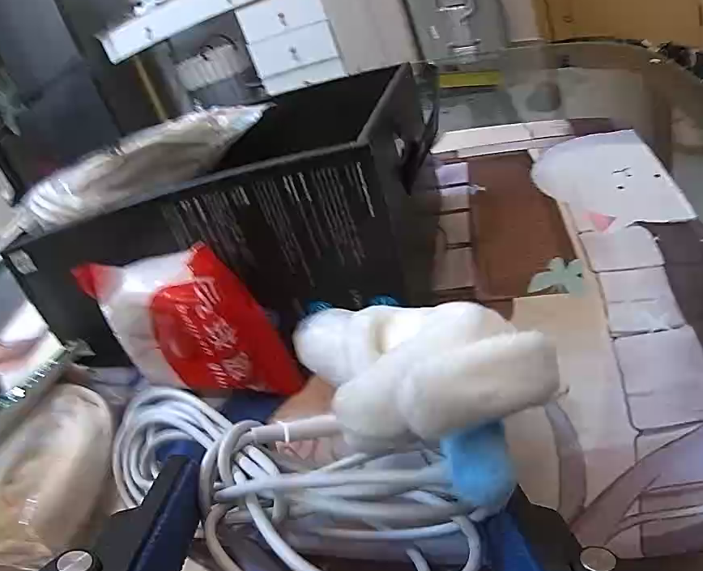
Where along the depth axis is pixel x=568, y=399, counting from the camera?
Options: 0.139 m | 0.034 m | 0.069 m | 0.281 m
=> 0.139 m
Estimate the distance from the camera to pixel x=379, y=419.
Options: 0.447 m | 0.098 m | 0.209 m
=> 0.098 m
Between pixel x=52, y=512 and pixel x=379, y=419, how far is it?
Options: 0.111 m | 0.177 m
=> 0.111 m
hey which is further back, pixel x=39, y=225 or pixel x=215, y=107
Options: pixel x=215, y=107 | pixel x=39, y=225
=> pixel x=215, y=107
If I'm looking through this camera, how far away is pixel x=55, y=261?
Options: 0.181 m | 0.262 m
=> 0.181 m
How distant is pixel x=55, y=261 from pixel x=215, y=107?
Options: 0.621 m | 1.152 m | 2.139 m | 3.970 m
=> 2.139 m
Taking pixel x=52, y=512 as the closer one, how much farther is pixel x=62, y=66?
Options: 2.813 m | 4.454 m | 1.777 m
=> 1.777 m
